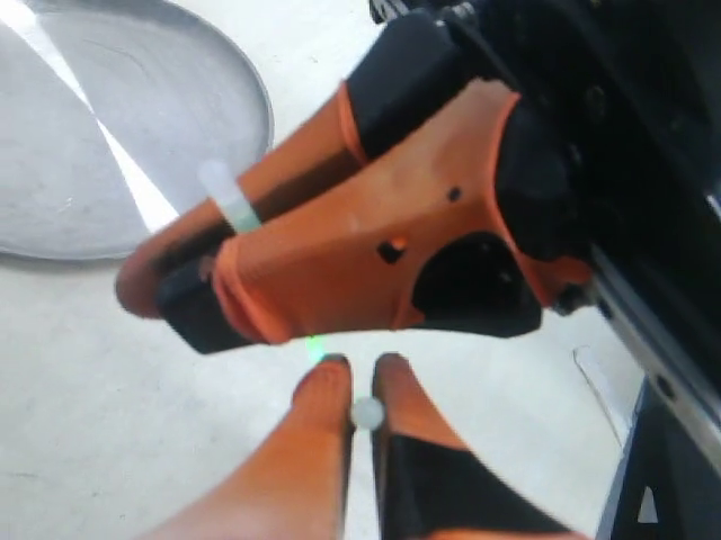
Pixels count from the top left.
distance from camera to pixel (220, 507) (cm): 6.3
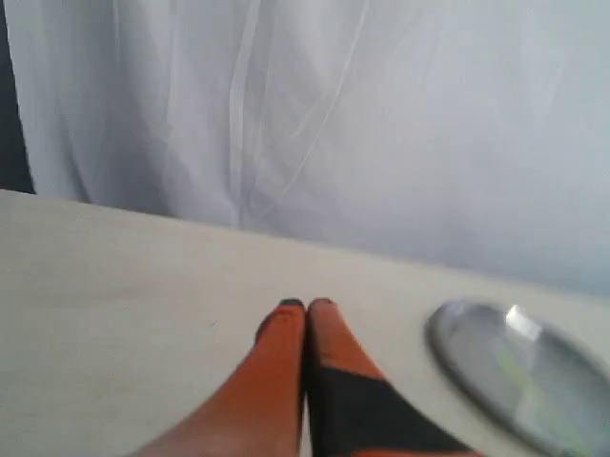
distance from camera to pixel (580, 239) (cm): 96.7
